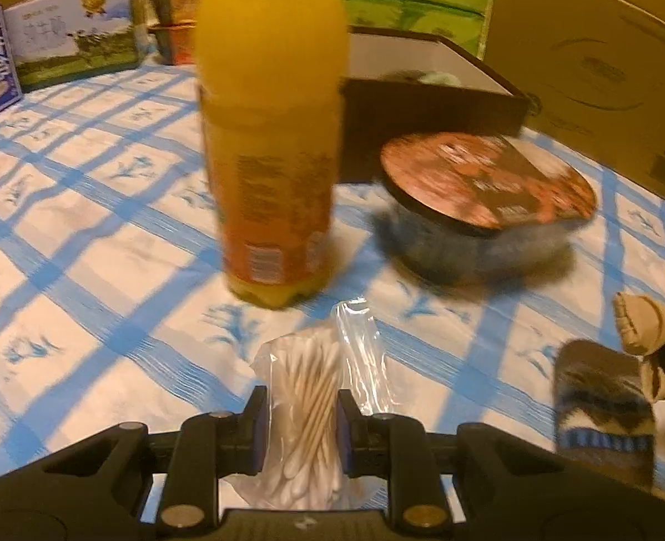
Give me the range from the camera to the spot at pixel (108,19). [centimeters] 60.2 centimeters
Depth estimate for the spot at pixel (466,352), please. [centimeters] 29.5 centimeters
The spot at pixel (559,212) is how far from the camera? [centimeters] 29.2 centimeters
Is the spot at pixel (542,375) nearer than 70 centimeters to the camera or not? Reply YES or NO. YES
